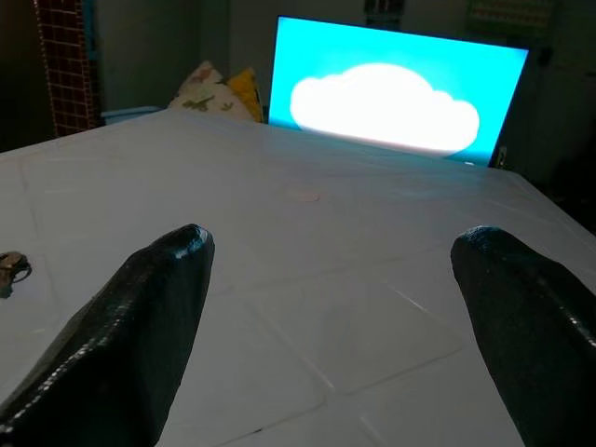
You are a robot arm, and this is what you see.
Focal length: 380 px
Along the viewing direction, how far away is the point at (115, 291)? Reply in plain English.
Depth: 6.5 centimeters.
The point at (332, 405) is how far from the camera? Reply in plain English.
Roughly 20.8 centimeters.
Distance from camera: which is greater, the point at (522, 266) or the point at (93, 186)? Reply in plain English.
The farther one is the point at (93, 186).
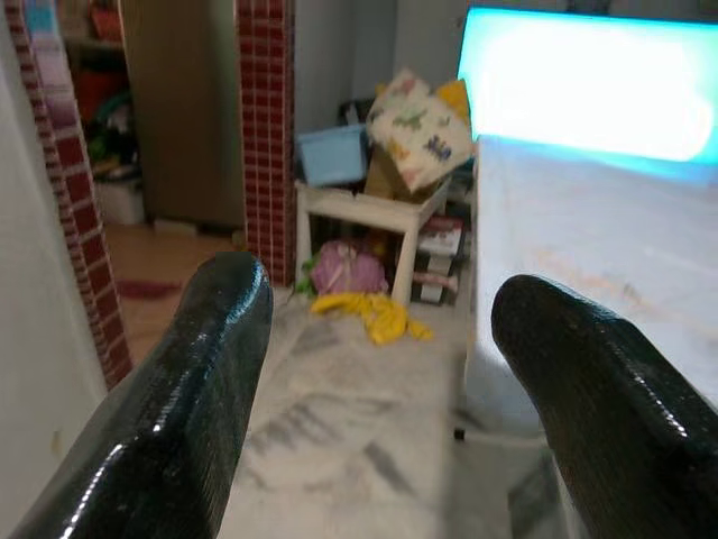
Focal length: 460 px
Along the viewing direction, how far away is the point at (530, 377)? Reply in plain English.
Depth: 9.2 centimeters.
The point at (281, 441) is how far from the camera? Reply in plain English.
Roughly 106.5 centimeters.
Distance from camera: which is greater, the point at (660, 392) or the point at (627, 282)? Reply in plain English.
The farther one is the point at (627, 282).
